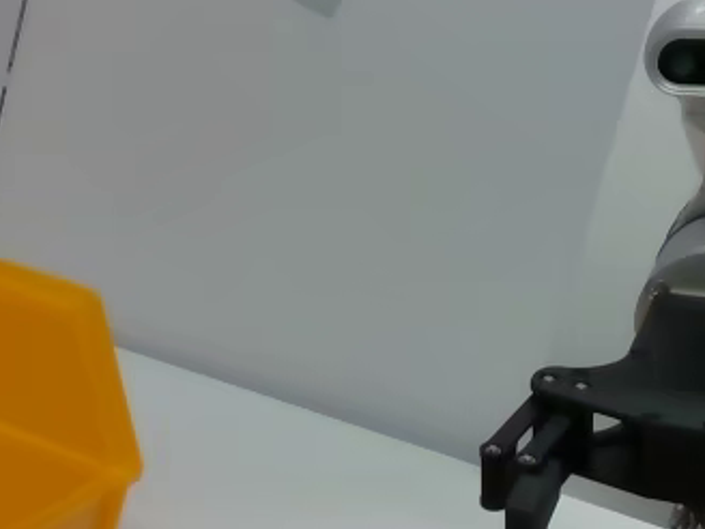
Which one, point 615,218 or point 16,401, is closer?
point 16,401

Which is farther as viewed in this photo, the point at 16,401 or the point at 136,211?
the point at 136,211

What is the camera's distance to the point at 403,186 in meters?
0.852

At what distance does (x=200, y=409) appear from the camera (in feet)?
2.608

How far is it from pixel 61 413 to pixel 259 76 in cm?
41.4

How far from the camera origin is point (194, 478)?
68.2 centimetres

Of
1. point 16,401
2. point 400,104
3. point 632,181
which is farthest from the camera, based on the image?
point 632,181

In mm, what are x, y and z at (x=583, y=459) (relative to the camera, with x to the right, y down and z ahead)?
(75, 64, 439)

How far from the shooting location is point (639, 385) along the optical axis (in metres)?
0.445

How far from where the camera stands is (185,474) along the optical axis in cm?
68.2

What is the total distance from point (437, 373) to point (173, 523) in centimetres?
29.1

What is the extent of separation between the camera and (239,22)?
33.70 inches

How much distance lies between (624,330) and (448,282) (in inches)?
75.45

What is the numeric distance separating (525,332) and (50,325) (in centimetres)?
42.8

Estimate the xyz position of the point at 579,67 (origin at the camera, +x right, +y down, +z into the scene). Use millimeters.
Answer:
(141, -123, 828)

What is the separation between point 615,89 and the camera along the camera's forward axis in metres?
0.826

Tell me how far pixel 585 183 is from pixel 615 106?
51mm

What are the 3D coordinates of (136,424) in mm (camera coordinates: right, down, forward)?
(-122, 91, 736)

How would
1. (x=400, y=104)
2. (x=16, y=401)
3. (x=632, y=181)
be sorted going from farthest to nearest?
(x=632, y=181) → (x=400, y=104) → (x=16, y=401)

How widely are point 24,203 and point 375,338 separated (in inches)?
10.22

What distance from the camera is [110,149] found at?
0.879 m

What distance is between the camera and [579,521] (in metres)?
0.787
